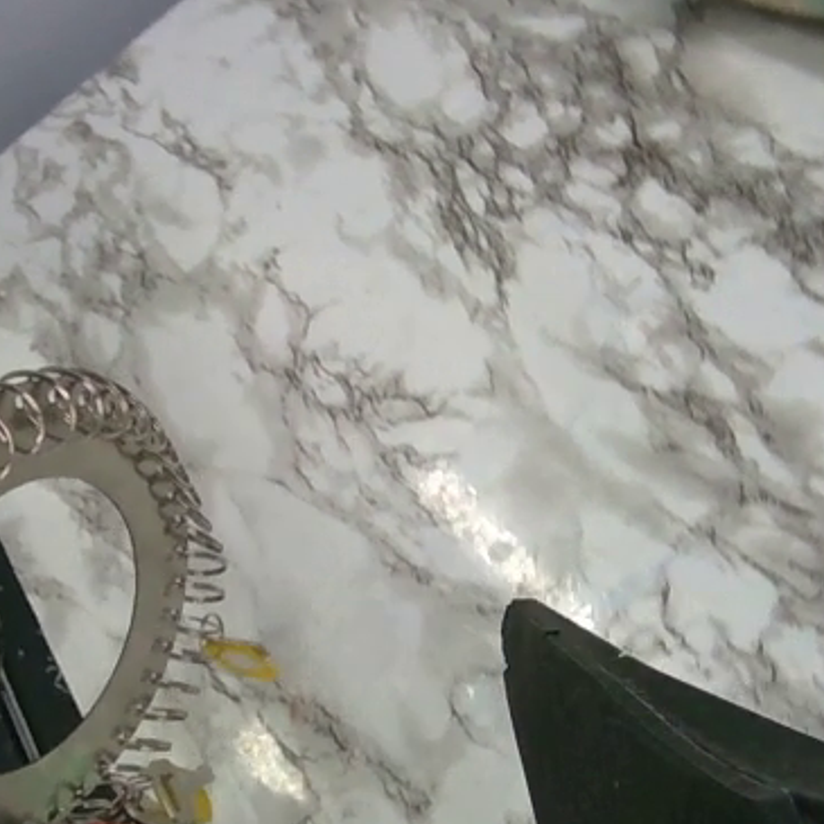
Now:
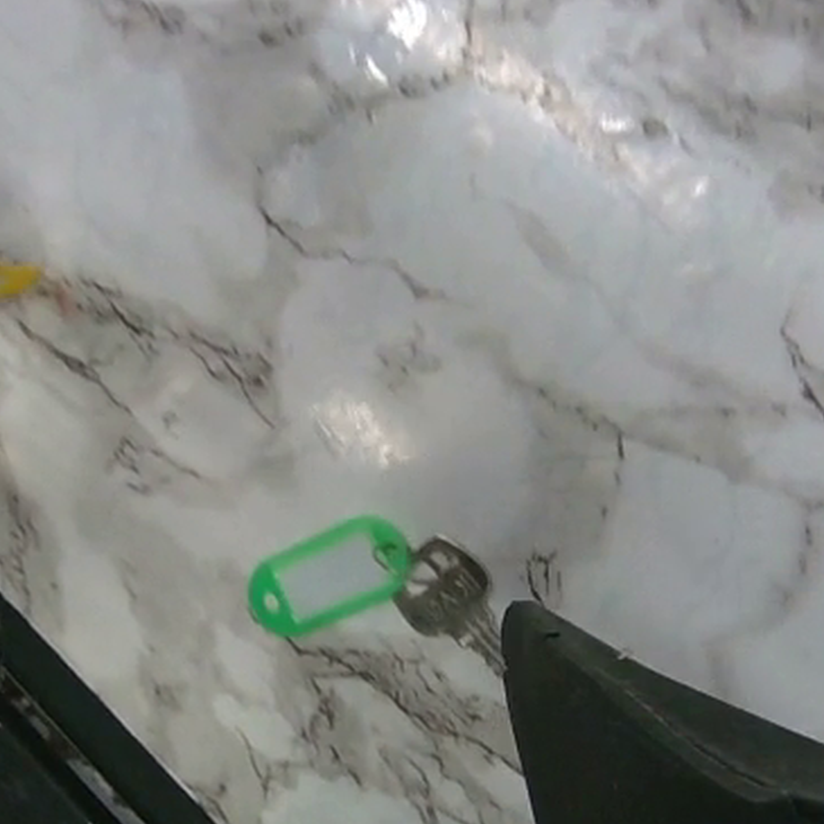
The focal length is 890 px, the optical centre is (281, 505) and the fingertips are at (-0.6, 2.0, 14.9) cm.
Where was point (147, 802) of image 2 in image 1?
out of view
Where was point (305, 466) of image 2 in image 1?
out of view
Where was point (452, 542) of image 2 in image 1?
out of view
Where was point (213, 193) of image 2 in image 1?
[421, 682]
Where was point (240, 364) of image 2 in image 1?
[409, 794]
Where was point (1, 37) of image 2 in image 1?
[309, 542]
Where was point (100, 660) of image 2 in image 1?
out of view
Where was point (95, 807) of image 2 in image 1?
out of view
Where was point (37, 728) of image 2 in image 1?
out of view
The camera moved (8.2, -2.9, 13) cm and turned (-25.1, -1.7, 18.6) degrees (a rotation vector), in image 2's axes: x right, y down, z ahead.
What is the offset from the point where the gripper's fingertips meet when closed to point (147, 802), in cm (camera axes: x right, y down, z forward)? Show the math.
Same point in image 1: out of view, so can't triangulate
Depth by eye ≈ 27.7 cm
Right of the camera = (x - centre x) × depth / focal length = (147 - 281) × 27.7 / 890 = -4.2 cm
Down from the camera = (y - centre y) × depth / focal length = (802 - 505) × 27.7 / 890 = 9.2 cm
Offset = (right, down, depth) - fingertips = (-4.2, 9.2, 27.7) - (-0.6, 2.0, 14.9) = (-3.6, 7.2, 12.8) cm
Between the fingers? no
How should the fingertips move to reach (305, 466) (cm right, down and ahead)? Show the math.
Same point in image 1: out of view, so can't triangulate
Depth by eye ≈ 23.4 cm
Right of the camera = (x - centre x) × depth / focal length = (305 - 281) × 23.4 / 890 = 0.6 cm
Down from the camera = (y - centre y) × depth / focal length = (466 - 505) × 23.4 / 890 = -1.0 cm
Offset = (right, down, depth) - fingertips = (0.6, -1.0, 23.4) - (-0.6, 2.0, 14.9) = (1.2, -3.0, 8.5) cm
Between the fingers? no
